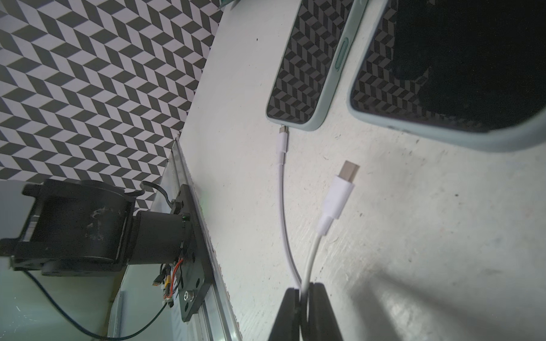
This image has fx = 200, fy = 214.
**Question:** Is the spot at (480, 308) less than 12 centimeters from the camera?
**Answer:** yes

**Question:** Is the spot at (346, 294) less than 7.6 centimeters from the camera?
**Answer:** no

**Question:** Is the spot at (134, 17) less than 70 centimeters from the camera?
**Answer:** yes

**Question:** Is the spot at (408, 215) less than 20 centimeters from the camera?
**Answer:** yes

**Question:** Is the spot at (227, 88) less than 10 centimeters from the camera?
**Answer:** no

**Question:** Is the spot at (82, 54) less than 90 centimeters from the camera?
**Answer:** yes

